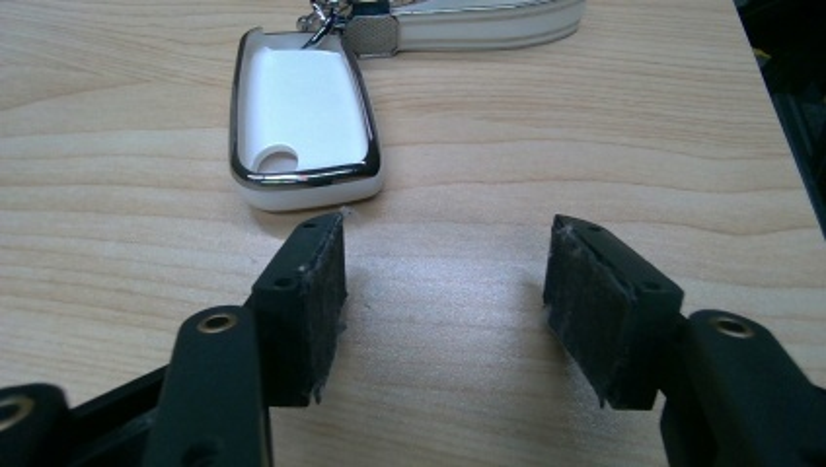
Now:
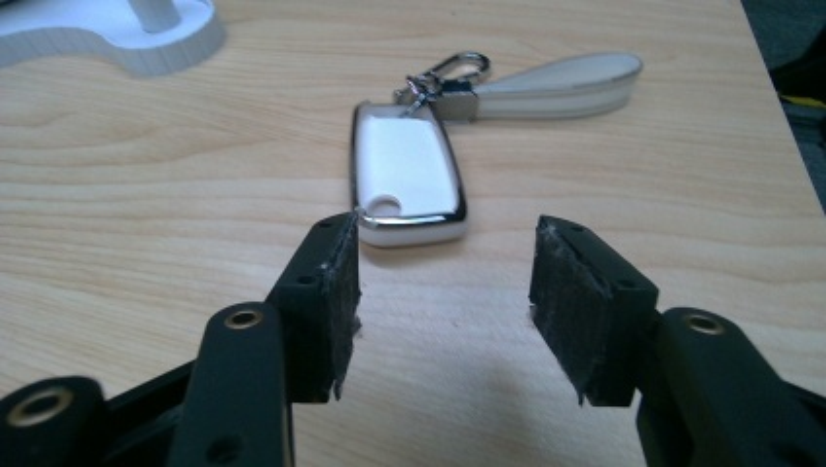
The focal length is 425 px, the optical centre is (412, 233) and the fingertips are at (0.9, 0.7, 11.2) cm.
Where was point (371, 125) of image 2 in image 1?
[264, 59]
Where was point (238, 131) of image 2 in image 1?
[98, 71]
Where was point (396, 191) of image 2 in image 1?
[293, 141]
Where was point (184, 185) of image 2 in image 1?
[19, 142]
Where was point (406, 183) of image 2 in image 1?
[306, 131]
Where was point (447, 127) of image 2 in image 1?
[360, 61]
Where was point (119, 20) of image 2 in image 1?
out of view
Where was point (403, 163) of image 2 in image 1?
[303, 106]
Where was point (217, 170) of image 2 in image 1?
[66, 121]
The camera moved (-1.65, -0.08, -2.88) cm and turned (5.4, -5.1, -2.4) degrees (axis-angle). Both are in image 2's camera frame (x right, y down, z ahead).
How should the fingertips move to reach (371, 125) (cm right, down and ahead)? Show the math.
In image 1: (264, 59)
Lens distortion: small
Corrected for the turn = (264, 59) rotated by (-5.4, 5.1, 2.4) degrees = (315, 103)
Parallax in x = 315 - 371 = -56 px
Pixels from centre = 315 - 412 = -97 px
Depth = (focal length × move right - pixels from centre × move ahead) / parallax = (425 × (-1.65) - (-97) × (-2.88)) / (-56) = (-701.25 - 279.36) / (-56) = -980.61 / (-56) = 17.5 cm
Right of the camera = (x - centre x) × depth / focal length = (371 - 412) × 17.5 / 425 = -1.7 cm
Down from the camera = (y - centre y) × depth / focal length = (125 - 233) × 17.5 / 425 = -4.4 cm
Offset = (right, down, depth) - fingertips = (-1.7, -4.4, 17.5) - (0.9, 0.7, 11.2) = (-2.6, -5.1, 6.3) cm
Is that point where the fingertips would close? no
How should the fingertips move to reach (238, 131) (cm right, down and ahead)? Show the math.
In image 1: (98, 71)
Lens distortion: small
Corrected for the turn = (98, 71) rotated by (-5.4, 5.1, 2.4) degrees = (167, 112)
Parallax in x = 167 - 238 = -71 px
Pixels from centre = 167 - 412 = -245 px
Depth = (focal length × move right - pixels from centre × move ahead) / parallax = (425 × (-1.65) - (-245) × (-2.88)) / (-71) = (-701.25 - 705.6) / (-71) = -1406.85 / (-71) = 19.8 cm
Right of the camera = (x - centre x) × depth / focal length = (238 - 412) × 19.8 / 425 = -8.1 cm
Down from the camera = (y - centre y) × depth / focal length = (131 - 233) × 19.8 / 425 = -4.8 cm
Offset = (right, down, depth) - fingertips = (-8.1, -4.8, 19.8) - (0.9, 0.7, 11.2) = (-9.0, -5.5, 8.6) cm
Is that point where the fingertips would close? no
